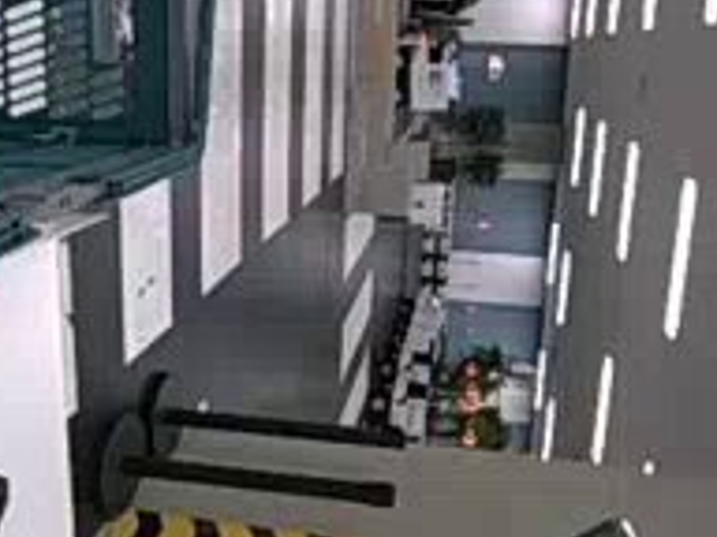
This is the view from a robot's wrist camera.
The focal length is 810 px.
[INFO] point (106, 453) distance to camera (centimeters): 242
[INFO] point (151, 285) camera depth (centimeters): 273
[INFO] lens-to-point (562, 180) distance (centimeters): 1260
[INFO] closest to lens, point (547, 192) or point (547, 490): point (547, 490)
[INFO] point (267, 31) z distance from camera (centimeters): 390
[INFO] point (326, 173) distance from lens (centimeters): 579
